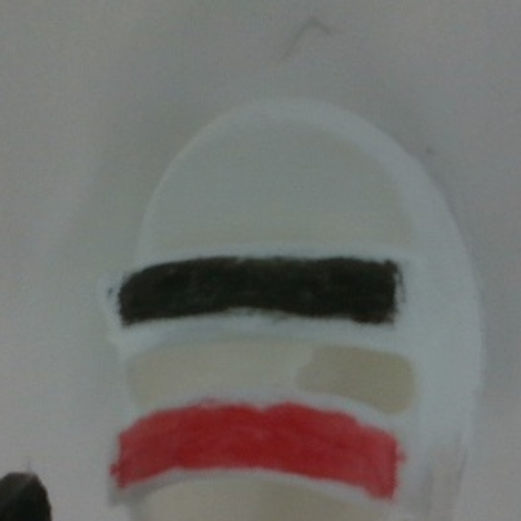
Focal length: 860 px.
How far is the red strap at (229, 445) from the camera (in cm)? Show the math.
Actual size ~ 4.5 cm
Edges: (118, 441), (403, 453)
Apparent size = sqrt((403 - 118)**2 + (453 - 441)**2) = 285 px
Depth = focal length * actual size / apparent size = 860 * 4.5 / 285 = 13.6 cm
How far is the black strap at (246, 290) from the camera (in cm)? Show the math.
Actual size ~ 4.6 cm
Edges: (118, 292), (400, 288)
Apparent size = sqrt((400 - 118)**2 + (292 - 288)**2) = 282 px
Depth = focal length * actual size / apparent size = 860 * 4.6 / 282 = 14.0 cm
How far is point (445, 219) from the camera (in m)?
0.152
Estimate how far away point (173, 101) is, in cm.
16.7
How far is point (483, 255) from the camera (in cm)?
15.1
